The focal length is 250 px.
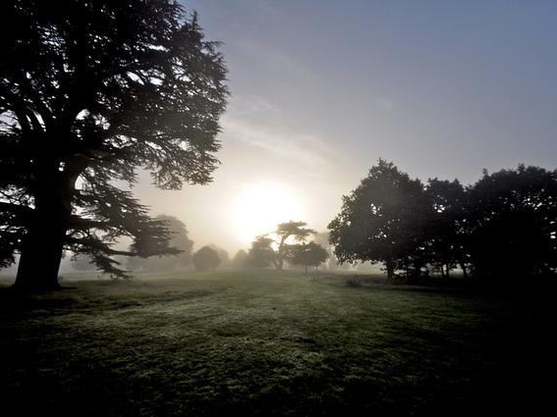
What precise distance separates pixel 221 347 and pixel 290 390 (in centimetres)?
191

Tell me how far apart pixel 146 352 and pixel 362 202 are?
27905 mm

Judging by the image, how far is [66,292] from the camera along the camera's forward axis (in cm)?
1001

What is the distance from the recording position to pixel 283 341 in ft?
17.1

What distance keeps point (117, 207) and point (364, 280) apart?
23.1 meters

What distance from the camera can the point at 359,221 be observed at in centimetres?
2852

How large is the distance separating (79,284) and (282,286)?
12.7 metres

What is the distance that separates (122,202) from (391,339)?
44.2 ft

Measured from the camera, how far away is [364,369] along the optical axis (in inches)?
160

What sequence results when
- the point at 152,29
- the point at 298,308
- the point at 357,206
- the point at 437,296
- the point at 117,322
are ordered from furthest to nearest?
the point at 357,206
the point at 437,296
the point at 152,29
the point at 298,308
the point at 117,322

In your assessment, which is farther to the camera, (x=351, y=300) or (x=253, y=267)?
(x=253, y=267)

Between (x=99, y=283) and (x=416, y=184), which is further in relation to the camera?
(x=416, y=184)

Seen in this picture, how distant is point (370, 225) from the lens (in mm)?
27664

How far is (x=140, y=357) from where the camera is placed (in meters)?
4.12

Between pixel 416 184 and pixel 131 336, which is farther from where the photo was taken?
pixel 416 184

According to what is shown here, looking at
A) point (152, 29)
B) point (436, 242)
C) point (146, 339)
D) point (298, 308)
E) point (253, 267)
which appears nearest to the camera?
point (146, 339)

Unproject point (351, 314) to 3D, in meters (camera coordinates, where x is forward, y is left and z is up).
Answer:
(8.24, -2.35, -3.44)

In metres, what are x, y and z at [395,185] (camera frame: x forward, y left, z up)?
(28.65, -13.04, 2.54)

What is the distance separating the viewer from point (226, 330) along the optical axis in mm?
5864

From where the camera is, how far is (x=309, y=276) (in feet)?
116

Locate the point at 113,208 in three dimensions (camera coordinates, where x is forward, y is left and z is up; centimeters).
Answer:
(1295, 885, 0)

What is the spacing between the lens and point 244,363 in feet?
13.4

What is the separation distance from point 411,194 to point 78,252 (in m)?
29.2
